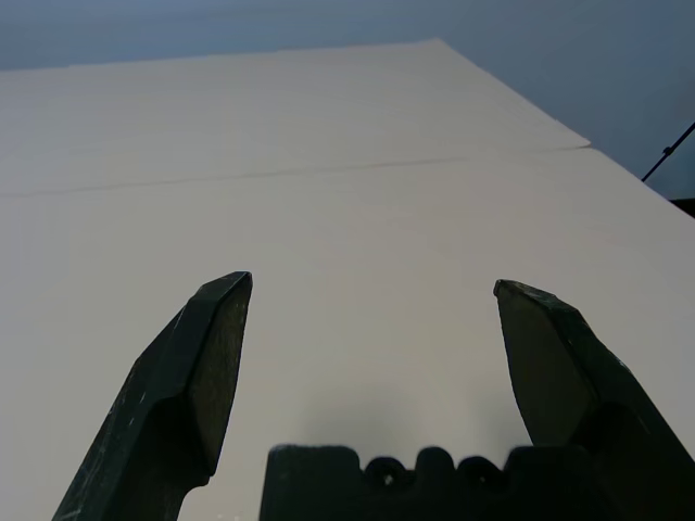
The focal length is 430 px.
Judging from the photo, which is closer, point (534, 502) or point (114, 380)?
point (534, 502)

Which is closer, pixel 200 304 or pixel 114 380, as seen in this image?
pixel 200 304

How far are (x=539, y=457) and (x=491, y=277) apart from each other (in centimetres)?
19.3

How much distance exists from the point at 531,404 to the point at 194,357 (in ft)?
0.25

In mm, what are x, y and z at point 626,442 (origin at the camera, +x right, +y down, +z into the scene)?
(49, 32, 73)

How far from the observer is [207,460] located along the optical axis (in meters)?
0.09

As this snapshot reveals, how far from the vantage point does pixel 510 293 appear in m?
0.11

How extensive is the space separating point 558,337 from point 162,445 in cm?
8.0

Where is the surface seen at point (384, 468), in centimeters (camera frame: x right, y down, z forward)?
(0.6, 3.0, 6.2)

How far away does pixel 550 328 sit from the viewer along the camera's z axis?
94 mm

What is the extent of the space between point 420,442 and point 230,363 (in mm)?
100

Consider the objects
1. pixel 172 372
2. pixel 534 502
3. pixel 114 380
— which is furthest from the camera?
pixel 114 380

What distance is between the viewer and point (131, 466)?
0.06 metres

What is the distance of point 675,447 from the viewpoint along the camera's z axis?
0.07 m

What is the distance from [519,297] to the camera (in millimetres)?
109

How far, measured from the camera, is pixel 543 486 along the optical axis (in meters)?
0.06

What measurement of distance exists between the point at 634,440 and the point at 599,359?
1.6 cm

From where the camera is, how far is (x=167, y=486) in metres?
0.07

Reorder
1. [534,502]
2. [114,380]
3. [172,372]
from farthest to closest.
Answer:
[114,380], [172,372], [534,502]

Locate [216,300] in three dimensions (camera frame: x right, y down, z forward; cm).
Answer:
(-2.8, 0.9, 9.7)

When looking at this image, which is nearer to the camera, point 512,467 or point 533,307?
point 512,467

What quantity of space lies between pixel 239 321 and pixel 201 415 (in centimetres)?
3.2

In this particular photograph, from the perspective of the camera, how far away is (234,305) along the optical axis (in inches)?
4.16
